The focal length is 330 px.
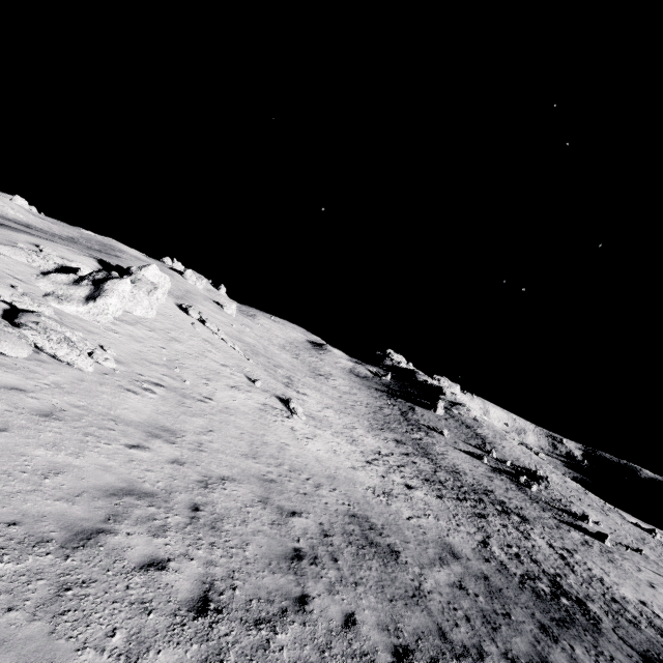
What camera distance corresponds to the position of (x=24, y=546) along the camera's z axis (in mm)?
4578

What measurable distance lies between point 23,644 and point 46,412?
578 centimetres

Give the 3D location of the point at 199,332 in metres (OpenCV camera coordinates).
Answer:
(-9.90, 0.04, 24.86)

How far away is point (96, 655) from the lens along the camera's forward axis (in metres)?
3.79

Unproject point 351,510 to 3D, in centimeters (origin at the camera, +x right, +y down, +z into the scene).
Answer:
(85, 750, 1391)

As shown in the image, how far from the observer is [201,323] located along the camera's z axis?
27609mm

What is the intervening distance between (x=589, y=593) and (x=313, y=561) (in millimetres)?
19262

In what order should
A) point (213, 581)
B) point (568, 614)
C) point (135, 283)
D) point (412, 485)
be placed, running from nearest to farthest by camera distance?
point (213, 581), point (568, 614), point (135, 283), point (412, 485)

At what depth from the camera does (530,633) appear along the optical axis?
419 inches

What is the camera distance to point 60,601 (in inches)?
163

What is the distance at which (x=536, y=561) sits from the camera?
19.2 meters

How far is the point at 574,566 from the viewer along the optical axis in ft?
71.2

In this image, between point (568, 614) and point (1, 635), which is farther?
point (568, 614)

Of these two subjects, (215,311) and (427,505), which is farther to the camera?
(215,311)

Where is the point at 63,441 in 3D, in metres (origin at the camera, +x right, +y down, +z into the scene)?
(-5.87, 2.42, 7.26)

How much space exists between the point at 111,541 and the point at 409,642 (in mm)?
6467

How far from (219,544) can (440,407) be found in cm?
7438

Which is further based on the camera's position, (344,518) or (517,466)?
(517,466)

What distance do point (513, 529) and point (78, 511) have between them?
27662 millimetres

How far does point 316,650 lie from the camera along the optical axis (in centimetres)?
563

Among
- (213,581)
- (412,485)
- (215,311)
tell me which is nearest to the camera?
(213,581)

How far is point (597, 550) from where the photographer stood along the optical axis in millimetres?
29047

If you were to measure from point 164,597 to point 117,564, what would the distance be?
2.90 ft
